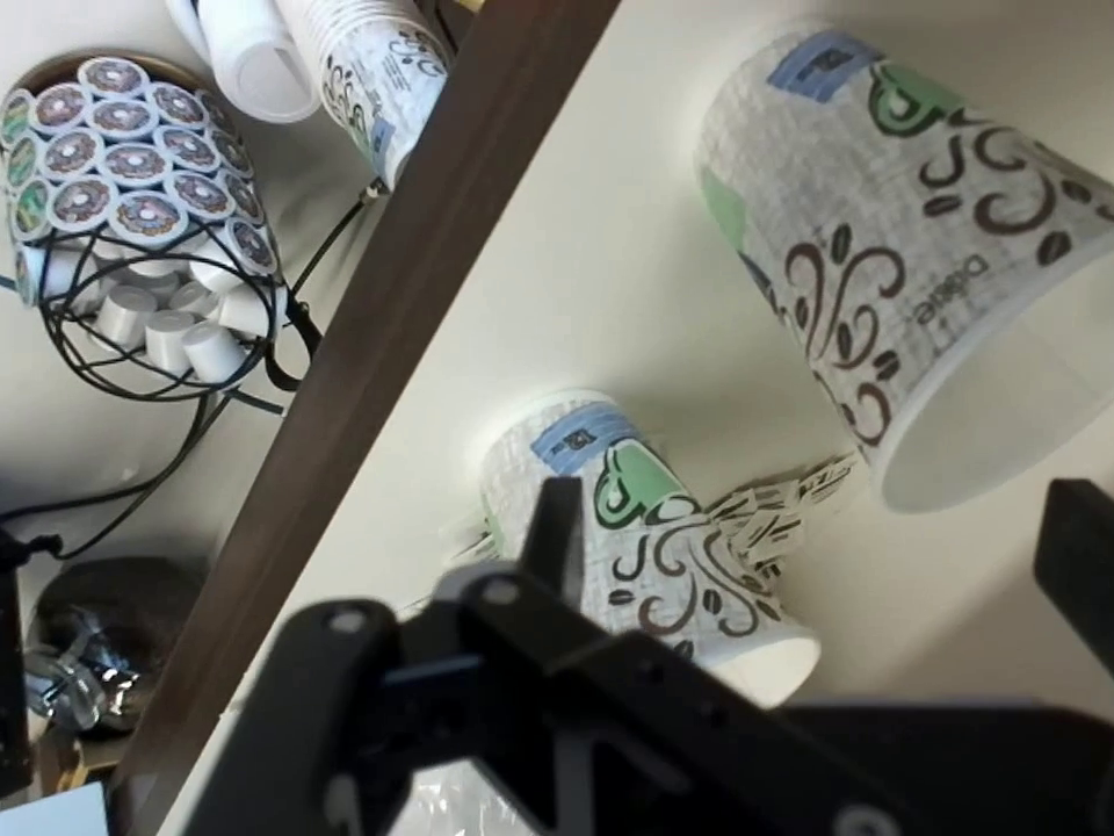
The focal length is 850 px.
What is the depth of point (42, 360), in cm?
90.0
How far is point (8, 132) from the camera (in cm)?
68.3
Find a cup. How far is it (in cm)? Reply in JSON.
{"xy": [983, 288], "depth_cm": 16.1}
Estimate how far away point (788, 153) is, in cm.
20.4
